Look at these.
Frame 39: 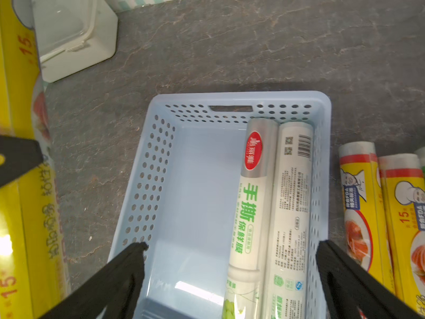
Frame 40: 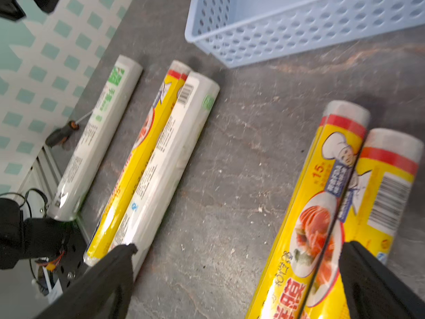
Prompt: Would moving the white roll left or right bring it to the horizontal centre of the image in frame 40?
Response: right

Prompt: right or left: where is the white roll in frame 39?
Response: right

